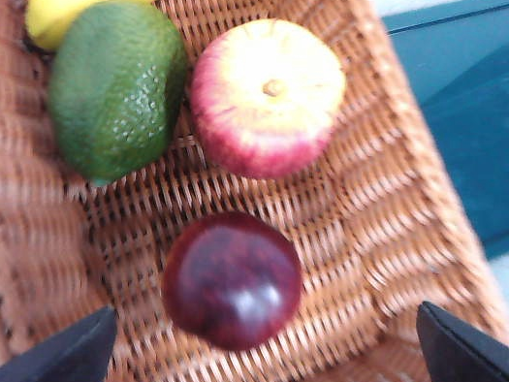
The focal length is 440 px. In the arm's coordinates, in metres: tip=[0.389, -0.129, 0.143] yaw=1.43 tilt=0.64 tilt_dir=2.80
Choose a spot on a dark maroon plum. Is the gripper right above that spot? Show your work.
Dark maroon plum: at (233, 279)
Spot straight below the gripper: (252, 320)
Error right in the picture ≈ -0.008 m
Error up in the picture ≈ 0.015 m
Picture right, in the arm's axes = (cos(yaw), sin(yaw)) = (cos(1.43), sin(1.43)) = (0.140, 0.990)
Picture up, in the arm's axes = (-sin(yaw), cos(yaw)) = (-0.990, 0.140)
Move = error right · picture right + error up · picture up = -0.008 · (0.140, 0.990) + 0.015 · (-0.990, 0.140) = (-0.016, -0.006) m
New position = tip + move = (0.389, -0.129) + (-0.016, -0.006) = (0.373, -0.135) m
Distance to move = √((-0.016)² + (-0.006)²) = 0.017 m
Lined up (within 0.02 m)? 0.017 < 0.02, so yes
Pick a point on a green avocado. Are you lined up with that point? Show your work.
Green avocado: at (116, 86)
Spot straight below the gripper: (252, 320)
Error right in the picture ≈ -0.058 m
Error up in the picture ≈ 0.096 m
Picture right, in the arm's axes = (cos(yaw), sin(yaw)) = (cos(1.43), sin(1.43)) = (0.140, 0.990)
Picture up, in the arm's axes = (-sin(yaw), cos(yaw)) = (-0.990, 0.140)
Move = error right · picture right + error up · picture up = -0.058 · (0.140, 0.990) + 0.096 · (-0.990, 0.140) = (-0.103, -0.044) m
New position = tip + move = (0.389, -0.129) + (-0.103, -0.044) = (0.286, -0.173) m
Distance to move = √((-0.103)² + (-0.044)²) = 0.112 m
Lined up (within 0.02 m)? 0.112 ≥ 0.02, so no
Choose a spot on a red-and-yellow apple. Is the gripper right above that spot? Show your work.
Red-and-yellow apple: at (266, 94)
Spot straight below the gripper: (252, 320)
Error right in the picture ≈ 0.004 m
Error up in the picture ≈ 0.091 m
Picture right, in the arm's axes = (cos(yaw), sin(yaw)) = (cos(1.43), sin(1.43)) = (0.140, 0.990)
Picture up, in the arm's axes = (-sin(yaw), cos(yaw)) = (-0.990, 0.140)
Move = error right · picture right + error up · picture up = 0.004 · (0.140, 0.990) + 0.091 · (-0.990, 0.140) = (-0.090, 0.017) m
New position = tip + move = (0.389, -0.129) + (-0.090, 0.017) = (0.299, -0.112) m
Distance to move = √((-0.090)² + 0.017²) = 0.092 m
Lined up (within 0.02 m)? 0.092 ≥ 0.02, so no
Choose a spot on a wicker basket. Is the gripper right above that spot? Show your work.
Wicker basket: at (387, 221)
Spot straight below the gripper: (252, 320)
Error right in the picture ≈ 0.072 m
Error up in the picture ≈ 0.050 m
Picture right, in the arm's axes = (cos(yaw), sin(yaw)) = (cos(1.43), sin(1.43)) = (0.140, 0.990)
Picture up, in the arm's axes = (-sin(yaw), cos(yaw)) = (-0.990, 0.140)
Move = error right · picture right + error up · picture up = 0.072 · (0.140, 0.990) + 0.050 · (-0.990, 0.140) = (-0.039, 0.078) m
New position = tip + move = (0.389, -0.129) + (-0.039, 0.078) = (0.350, -0.051) m
Distance to move = √((-0.039)² + 0.078²) = 0.087 m
Lined up (within 0.02 m)? 0.087 ≥ 0.02, so no
